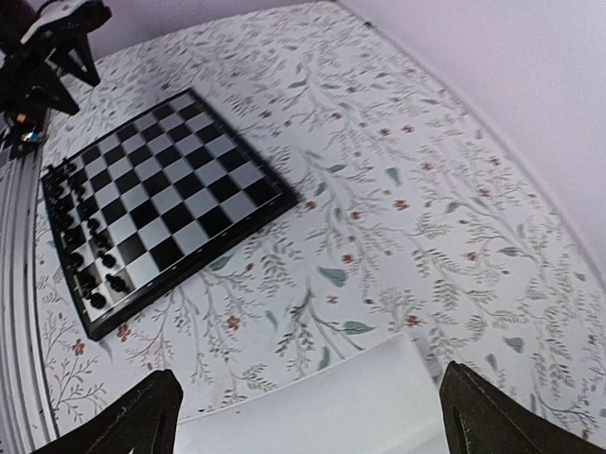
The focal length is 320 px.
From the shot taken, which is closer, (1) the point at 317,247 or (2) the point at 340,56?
(1) the point at 317,247

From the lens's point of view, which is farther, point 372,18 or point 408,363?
point 372,18

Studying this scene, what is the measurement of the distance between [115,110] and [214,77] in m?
0.18

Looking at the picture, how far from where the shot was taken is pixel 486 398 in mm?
69

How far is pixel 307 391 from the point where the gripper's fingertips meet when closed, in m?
0.21

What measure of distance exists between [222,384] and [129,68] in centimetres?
60.4

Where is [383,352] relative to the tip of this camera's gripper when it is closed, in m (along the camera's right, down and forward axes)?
(0.075, 0.072, 0.198)

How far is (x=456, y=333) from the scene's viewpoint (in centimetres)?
30.2

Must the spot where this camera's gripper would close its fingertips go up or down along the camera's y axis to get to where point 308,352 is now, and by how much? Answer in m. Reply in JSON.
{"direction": "down", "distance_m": 0.070}

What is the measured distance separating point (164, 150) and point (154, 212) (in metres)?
0.10

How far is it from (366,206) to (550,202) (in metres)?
0.30

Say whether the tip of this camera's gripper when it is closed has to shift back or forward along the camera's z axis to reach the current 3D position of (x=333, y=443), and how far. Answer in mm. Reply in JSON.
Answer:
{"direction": "forward", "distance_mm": 154}

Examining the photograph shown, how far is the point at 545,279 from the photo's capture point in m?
0.33

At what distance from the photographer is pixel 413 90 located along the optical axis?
503mm

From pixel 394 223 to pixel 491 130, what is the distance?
280 millimetres

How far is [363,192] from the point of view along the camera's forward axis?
38.8 centimetres

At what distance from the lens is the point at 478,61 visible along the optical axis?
0.45m

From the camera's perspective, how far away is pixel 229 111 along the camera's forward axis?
1.505 ft

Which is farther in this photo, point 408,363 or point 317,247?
point 317,247

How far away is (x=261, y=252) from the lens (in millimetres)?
345

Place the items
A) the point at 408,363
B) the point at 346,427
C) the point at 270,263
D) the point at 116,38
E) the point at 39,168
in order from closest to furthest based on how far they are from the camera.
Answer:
the point at 346,427, the point at 408,363, the point at 270,263, the point at 39,168, the point at 116,38

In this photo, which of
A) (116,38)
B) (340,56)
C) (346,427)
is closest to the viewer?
(346,427)

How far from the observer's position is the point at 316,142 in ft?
1.41

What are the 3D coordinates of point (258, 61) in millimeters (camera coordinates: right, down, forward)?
(-84, -299, 534)

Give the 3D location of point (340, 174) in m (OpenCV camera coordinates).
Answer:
(0.045, -0.063, 0.401)

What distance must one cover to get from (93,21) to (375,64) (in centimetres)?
47.8

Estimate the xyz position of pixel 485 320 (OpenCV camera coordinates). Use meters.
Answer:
(0.200, 0.106, 0.308)
